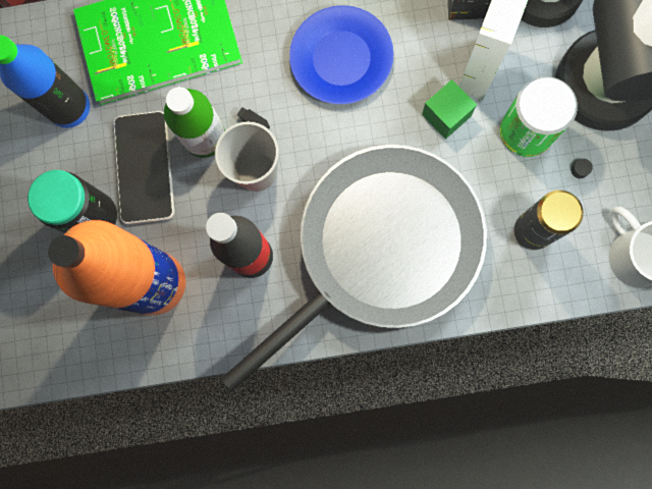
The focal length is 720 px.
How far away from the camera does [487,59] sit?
88.3 cm

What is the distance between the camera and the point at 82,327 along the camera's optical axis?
0.980 m

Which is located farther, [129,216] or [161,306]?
[129,216]

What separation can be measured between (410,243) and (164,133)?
37.4 cm

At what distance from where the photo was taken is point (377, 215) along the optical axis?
98.3 centimetres

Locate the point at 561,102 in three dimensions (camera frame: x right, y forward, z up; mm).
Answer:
(288, 887, 174)

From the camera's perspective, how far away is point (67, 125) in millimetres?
1014

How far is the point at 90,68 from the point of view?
3.343 ft

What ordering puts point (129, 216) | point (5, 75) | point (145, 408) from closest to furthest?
point (5, 75) < point (129, 216) < point (145, 408)

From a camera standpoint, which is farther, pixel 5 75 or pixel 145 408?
pixel 145 408

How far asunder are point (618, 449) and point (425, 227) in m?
0.361

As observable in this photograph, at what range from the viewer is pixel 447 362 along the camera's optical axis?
6.183ft

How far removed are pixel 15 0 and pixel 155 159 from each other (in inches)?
32.14

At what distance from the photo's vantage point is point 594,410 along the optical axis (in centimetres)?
114.7

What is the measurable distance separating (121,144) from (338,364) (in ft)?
3.432

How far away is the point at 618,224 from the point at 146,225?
2.078 ft

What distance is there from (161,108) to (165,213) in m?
0.154

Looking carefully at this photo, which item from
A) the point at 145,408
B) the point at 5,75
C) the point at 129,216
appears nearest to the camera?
the point at 5,75

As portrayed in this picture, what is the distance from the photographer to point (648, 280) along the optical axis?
89.5 cm

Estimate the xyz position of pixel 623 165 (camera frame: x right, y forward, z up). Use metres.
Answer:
(0.403, 0.984, 0.107)

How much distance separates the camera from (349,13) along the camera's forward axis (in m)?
1.018

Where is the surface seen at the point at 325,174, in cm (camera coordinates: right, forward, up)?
(-0.1, 95.2, 9.2)
